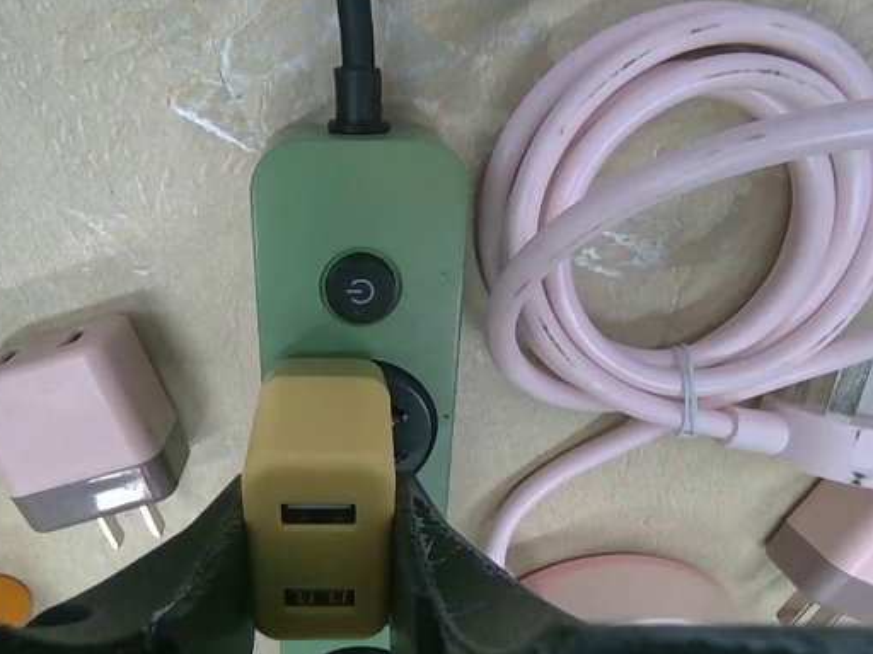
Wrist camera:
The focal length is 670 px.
Prompt: Turn this picture through a full turn: is the pink adapter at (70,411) then on the right or left of it?
Response: left

Prompt: If the image were rotated a full 360 degrees, which side would the pink adapter be on, right or left?
Response: left

